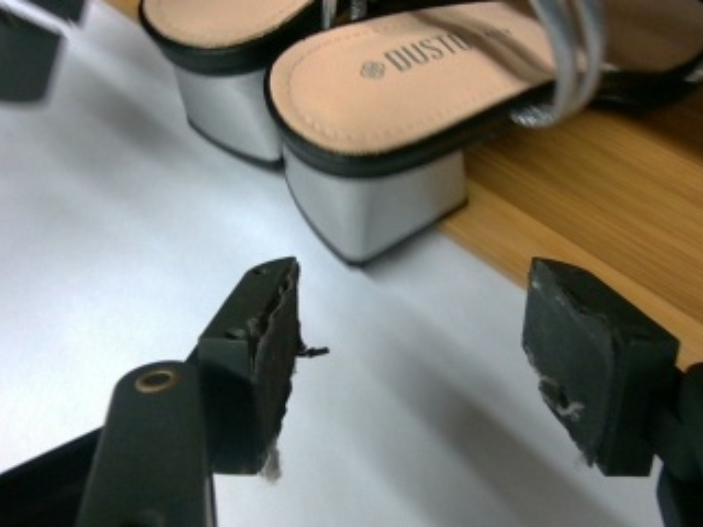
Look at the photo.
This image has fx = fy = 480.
Prompt: Is the spot at (x=207, y=124) less than 30 centimetres out from the lens? Reply YES or NO.
Response: YES

Prompt: how far away is the spot at (x=91, y=29) from the spot at (x=137, y=143)
Measure in centimetres. A rough figure will do.
Response: about 9 centimetres

Prompt: How far away does the spot at (x=126, y=82) sit from the point where this was shot? Measure in centimetres. A rough figure will do.
Response: about 23 centimetres

Prompt: between the spot at (x=207, y=271) and the spot at (x=137, y=143) which is further from camera
Response: the spot at (x=137, y=143)

Prompt: Determine whether the spot at (x=655, y=58) is positioned at a distance of less than 10 centimetres from the camera. Reply YES or NO.
Response: NO

Prompt: Identify the one closer to the camera: the spot at (x=110, y=222) or the spot at (x=91, y=29).
Response: the spot at (x=110, y=222)

Prompt: Estimate the true distance between the spot at (x=207, y=124) and the spot at (x=110, y=222). Measure in centimetres. A rough figure will do.
Response: about 6 centimetres

Prompt: Compute the norm of the vector from the spot at (x=207, y=271) to the spot at (x=655, y=58). Measure in centimetres. A rough figure will do.
Response: about 20 centimetres

